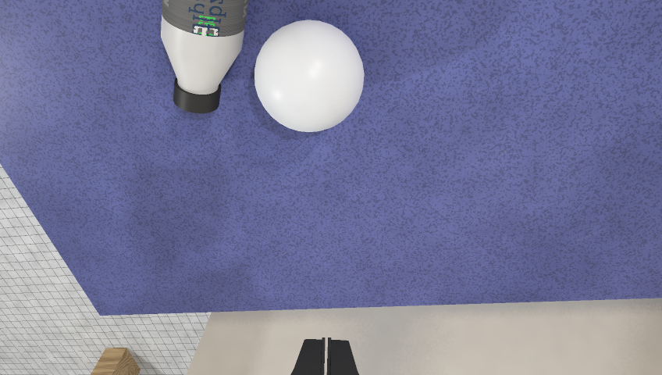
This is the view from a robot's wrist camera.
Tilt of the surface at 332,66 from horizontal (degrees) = 49
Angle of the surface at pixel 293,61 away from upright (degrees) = 53
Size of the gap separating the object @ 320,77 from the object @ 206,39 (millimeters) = 13
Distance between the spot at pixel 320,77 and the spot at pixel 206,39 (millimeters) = 71
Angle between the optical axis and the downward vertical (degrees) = 37
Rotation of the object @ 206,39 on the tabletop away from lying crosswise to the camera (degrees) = 76
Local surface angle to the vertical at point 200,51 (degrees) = 75
